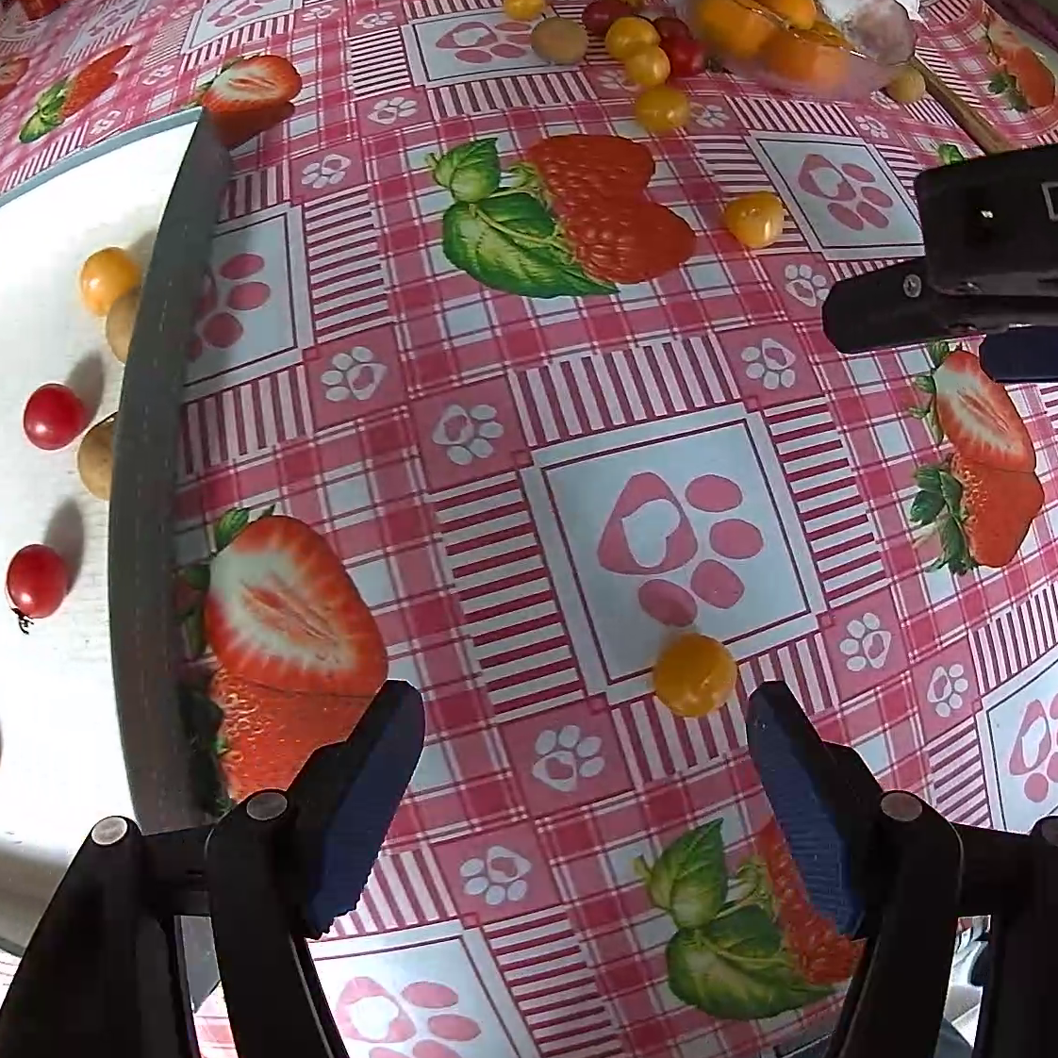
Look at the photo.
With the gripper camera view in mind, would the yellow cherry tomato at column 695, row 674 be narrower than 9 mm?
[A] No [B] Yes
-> [A] No
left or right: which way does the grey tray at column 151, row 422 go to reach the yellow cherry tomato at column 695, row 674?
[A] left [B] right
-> [B] right
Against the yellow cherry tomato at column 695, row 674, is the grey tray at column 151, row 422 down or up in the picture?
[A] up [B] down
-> [A] up
